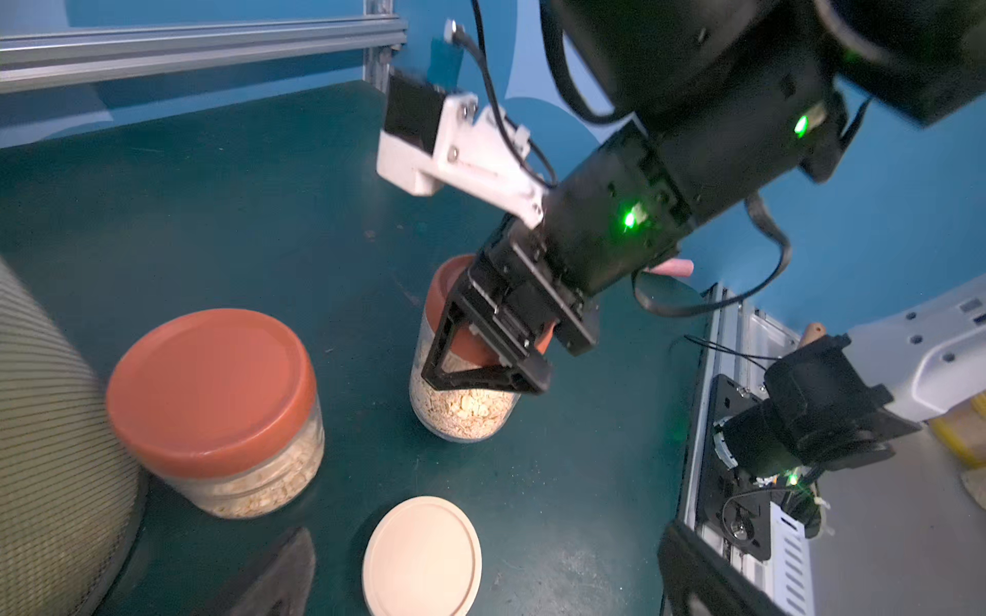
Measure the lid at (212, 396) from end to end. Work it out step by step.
Real size ≈ 8.0 cm
Edges: (174, 320), (249, 468)
Size in the image = sqrt((249 - 174)^2 + (468 - 320)^2) = 166 px
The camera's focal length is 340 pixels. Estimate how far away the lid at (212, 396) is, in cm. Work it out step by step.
Distance from the camera = focal length * real size / size in the image = 340 * 8.0 / 166 = 16.4 cm
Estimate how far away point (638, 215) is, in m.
0.14
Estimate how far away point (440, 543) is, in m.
0.23
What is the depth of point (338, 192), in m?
0.42
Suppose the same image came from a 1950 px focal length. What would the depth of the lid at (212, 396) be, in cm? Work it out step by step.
Distance from the camera = focal length * real size / size in the image = 1950 * 8.0 / 166 = 94.0 cm
